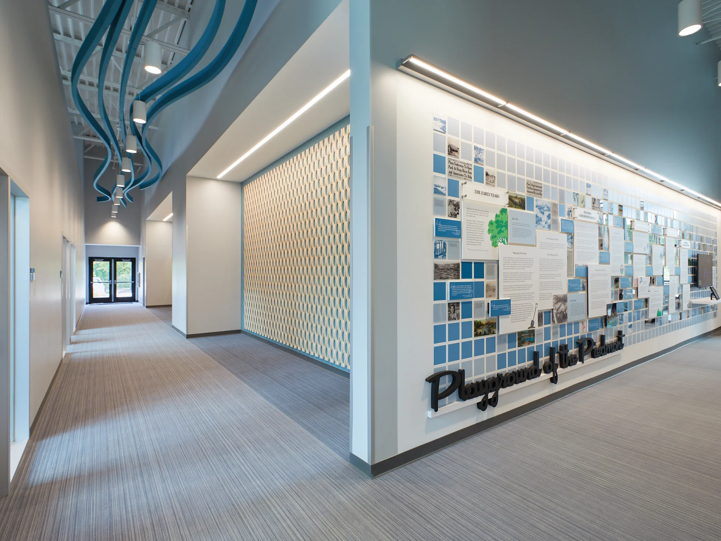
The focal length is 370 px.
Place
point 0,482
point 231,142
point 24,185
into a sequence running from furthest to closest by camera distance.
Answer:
point 231,142
point 24,185
point 0,482

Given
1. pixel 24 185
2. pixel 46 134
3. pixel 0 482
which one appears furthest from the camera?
pixel 46 134

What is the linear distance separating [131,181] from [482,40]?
11.3 metres

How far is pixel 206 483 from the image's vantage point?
240cm

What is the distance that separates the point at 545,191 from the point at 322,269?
3.04m

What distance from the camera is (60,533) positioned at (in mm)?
1922

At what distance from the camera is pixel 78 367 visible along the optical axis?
5.46 metres

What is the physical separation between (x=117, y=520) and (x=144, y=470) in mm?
569

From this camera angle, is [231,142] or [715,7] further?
[715,7]

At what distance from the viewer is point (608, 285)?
4505 mm

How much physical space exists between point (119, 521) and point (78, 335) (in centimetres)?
811

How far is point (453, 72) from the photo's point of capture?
2892 mm

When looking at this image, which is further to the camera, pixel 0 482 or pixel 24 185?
pixel 24 185

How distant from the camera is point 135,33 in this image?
407 centimetres

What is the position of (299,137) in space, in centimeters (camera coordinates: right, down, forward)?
(-93, -204, 561)

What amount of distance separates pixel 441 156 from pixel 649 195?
4.58 metres

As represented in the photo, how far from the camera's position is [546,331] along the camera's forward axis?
3.68 m

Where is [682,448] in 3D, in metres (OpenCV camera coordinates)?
(2.50, 1.39, 2.90)

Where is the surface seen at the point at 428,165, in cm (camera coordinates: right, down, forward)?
(51, -79, 276)

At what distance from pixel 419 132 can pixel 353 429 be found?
86.6 inches

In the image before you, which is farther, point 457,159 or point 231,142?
point 231,142

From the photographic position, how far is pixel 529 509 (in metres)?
2.12

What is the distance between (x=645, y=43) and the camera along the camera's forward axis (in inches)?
200
